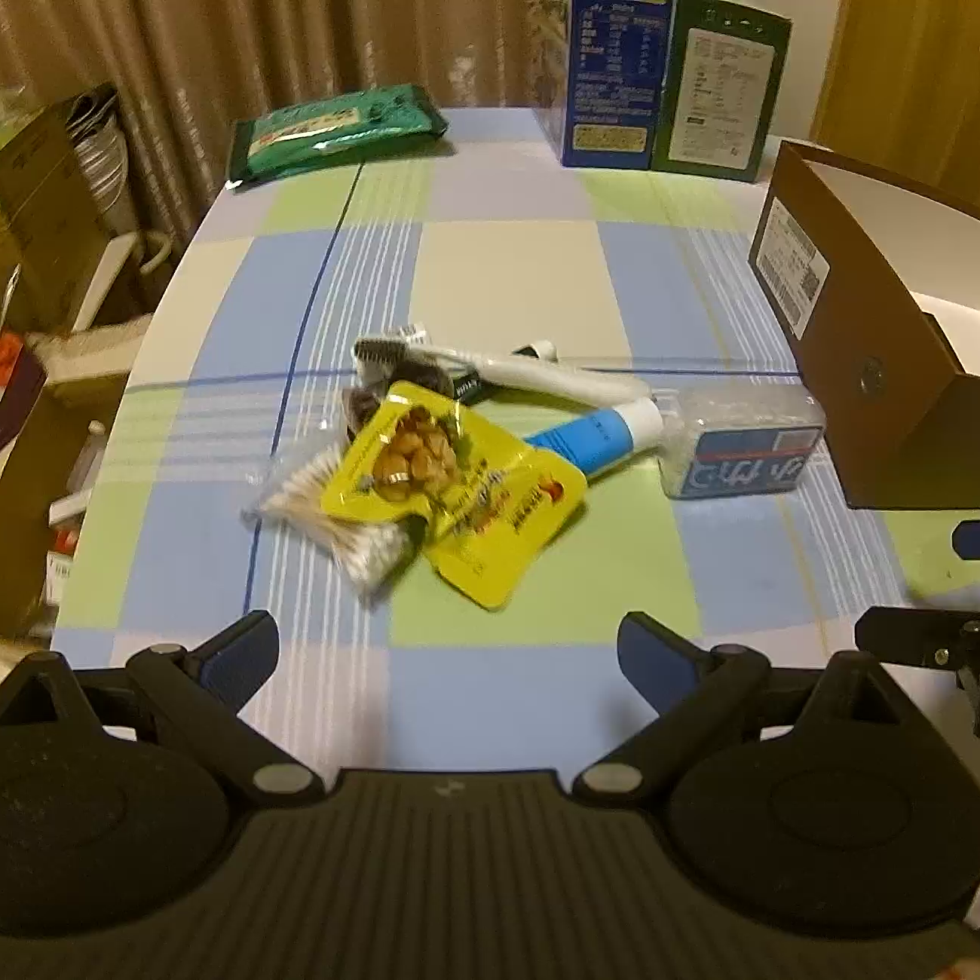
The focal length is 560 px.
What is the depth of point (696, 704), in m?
0.076
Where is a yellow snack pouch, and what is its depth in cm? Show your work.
Position in the image: (492, 494)
Edge pixels: (358, 434), (543, 544)
Size in the image = √((543 - 358)² + (544 - 434)²) = 215 px
Physical size ≈ 10.3 cm
Distance from the camera = focal length · physical size / size in the image = 560 · 10.3 / 215 = 26.8 cm
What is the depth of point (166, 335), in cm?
37.0
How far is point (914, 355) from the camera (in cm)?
20.3
